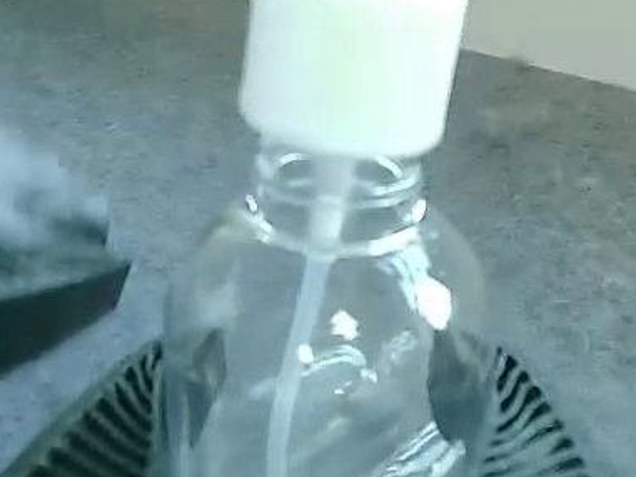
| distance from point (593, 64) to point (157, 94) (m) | 0.281 |
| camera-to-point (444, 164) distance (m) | 0.404 |
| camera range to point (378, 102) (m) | 0.072 |
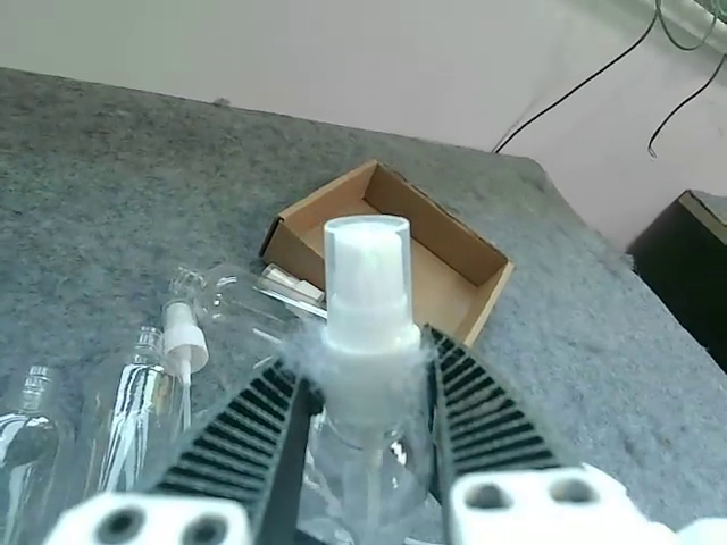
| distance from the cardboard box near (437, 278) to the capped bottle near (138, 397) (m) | 0.268 |
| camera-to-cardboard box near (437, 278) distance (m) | 0.452 |
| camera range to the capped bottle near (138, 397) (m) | 0.261 |
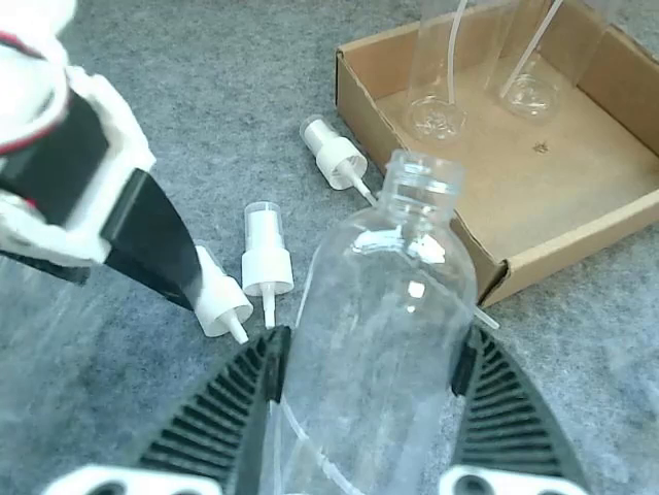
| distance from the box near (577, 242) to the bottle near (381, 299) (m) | 0.104 |
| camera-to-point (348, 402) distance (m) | 0.137 |
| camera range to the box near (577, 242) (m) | 0.191 |
